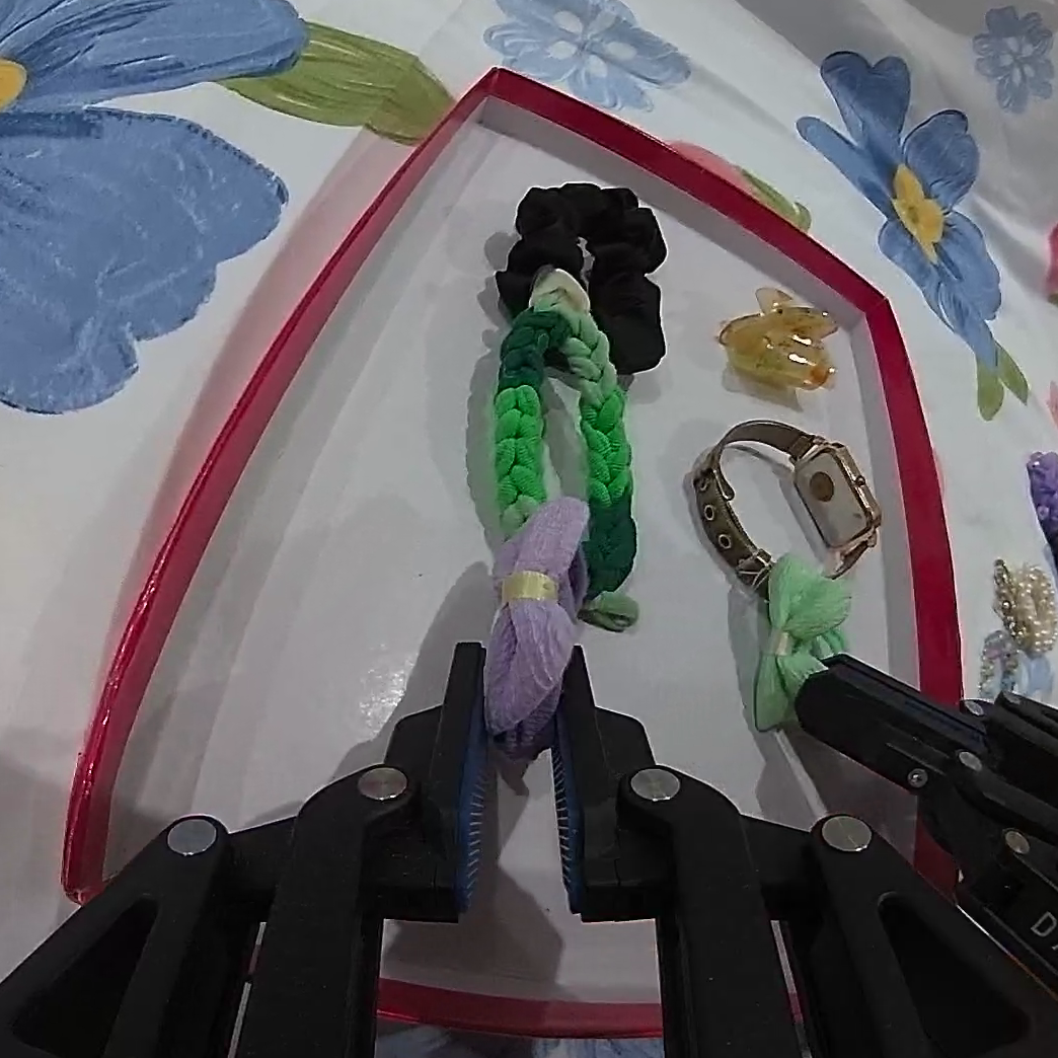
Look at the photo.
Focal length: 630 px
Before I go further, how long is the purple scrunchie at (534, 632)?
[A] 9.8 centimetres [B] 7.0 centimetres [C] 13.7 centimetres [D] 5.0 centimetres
D
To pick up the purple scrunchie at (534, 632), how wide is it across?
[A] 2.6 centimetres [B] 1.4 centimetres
B
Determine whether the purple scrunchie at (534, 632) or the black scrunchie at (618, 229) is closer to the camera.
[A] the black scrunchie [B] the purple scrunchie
B
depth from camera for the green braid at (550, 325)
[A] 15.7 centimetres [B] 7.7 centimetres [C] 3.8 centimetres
A
